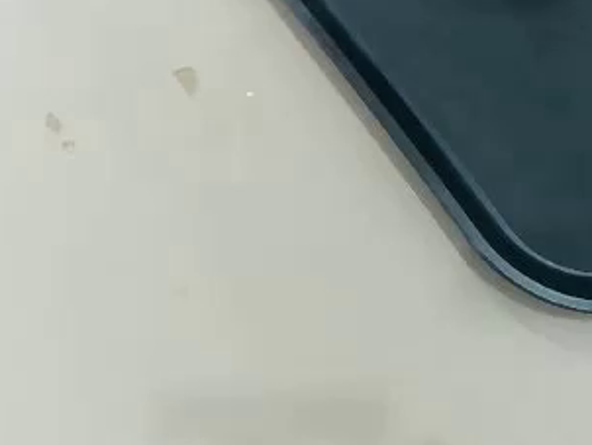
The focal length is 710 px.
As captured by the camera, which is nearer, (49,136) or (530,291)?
(530,291)

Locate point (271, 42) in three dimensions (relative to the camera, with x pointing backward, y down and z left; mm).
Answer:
(-268, -69, 10)

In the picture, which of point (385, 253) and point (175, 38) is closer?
point (385, 253)

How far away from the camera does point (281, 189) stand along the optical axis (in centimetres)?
25.5

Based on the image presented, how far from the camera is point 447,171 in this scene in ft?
0.804

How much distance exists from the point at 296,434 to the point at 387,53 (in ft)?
0.461

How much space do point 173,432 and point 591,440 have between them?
147mm

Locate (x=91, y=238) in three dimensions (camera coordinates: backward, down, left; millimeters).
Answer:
(-262, 5, 77)

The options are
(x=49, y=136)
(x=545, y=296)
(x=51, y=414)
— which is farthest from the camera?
(x=49, y=136)

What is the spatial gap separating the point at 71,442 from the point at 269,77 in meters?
0.154

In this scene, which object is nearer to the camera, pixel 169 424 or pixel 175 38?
pixel 169 424

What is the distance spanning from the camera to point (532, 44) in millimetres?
251

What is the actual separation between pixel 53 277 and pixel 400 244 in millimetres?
130

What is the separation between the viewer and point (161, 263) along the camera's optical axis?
0.839 ft

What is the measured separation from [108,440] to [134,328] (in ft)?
0.138

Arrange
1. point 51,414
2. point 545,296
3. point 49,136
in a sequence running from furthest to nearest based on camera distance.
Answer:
point 49,136
point 51,414
point 545,296

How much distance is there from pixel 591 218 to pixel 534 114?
4.3 cm

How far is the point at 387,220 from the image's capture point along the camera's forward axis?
0.247 m

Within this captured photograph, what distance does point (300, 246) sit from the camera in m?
0.250

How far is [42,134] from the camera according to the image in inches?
10.80

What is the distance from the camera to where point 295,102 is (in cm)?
26.1

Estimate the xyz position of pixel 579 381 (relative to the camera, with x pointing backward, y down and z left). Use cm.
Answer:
(-22.7, 5.4, -9.7)

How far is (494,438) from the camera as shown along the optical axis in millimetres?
227
